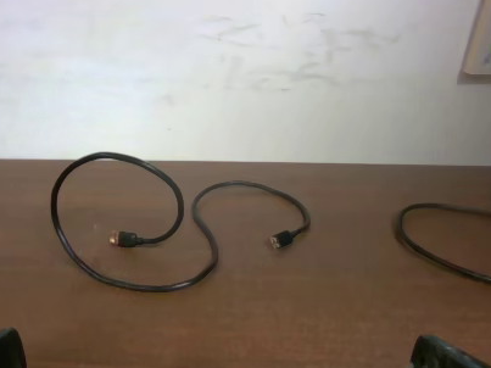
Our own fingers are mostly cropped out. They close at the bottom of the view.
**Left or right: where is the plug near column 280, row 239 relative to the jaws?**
right

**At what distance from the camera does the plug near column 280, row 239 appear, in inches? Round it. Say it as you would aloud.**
seventeen inches

